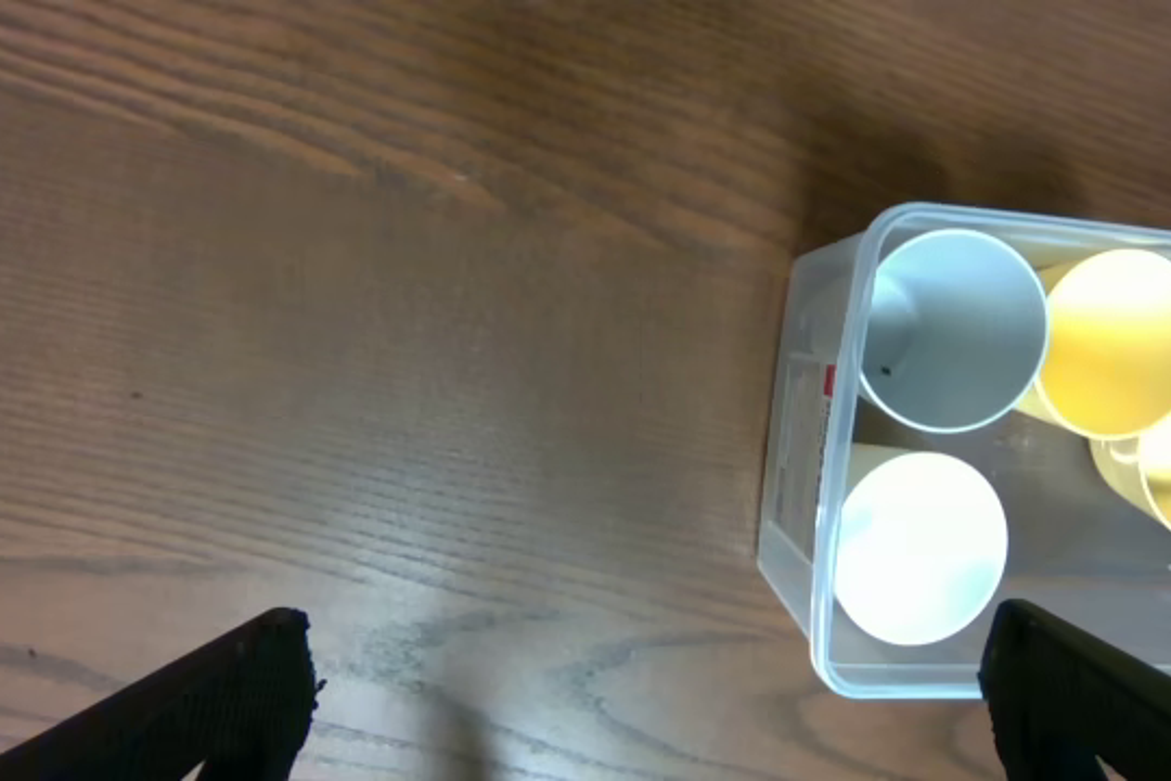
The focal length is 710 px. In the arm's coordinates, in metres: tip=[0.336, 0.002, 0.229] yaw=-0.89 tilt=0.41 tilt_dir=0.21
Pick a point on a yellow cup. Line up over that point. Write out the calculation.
Yellow cup: pixel (1128, 315)
Spot straight below the gripper: (533, 415)
Gap right in the image ≈ 0.247 m
Gap up in the image ≈ 0.049 m
Image right, in the arm's axes = (cos(yaw), sin(yaw)) = (cos(-0.89), sin(-0.89)) = (0.629, -0.777)
Image up, in the arm's axes = (-sin(yaw), cos(yaw)) = (0.777, 0.629)
Move = gap right * image right + gap up * image up = 0.247 * (0.629, -0.777) + 0.049 * (0.777, 0.629) = (0.193, -0.161) m
Goal = tip + move = (0.336, 0.002) + (0.193, -0.161) = (0.529, -0.159) m
Distance to move = sqrt(0.193^2 + (-0.161)^2) = 0.251 m
Lined up already (within 0.02 m)? 0.251 >= 0.02, so no
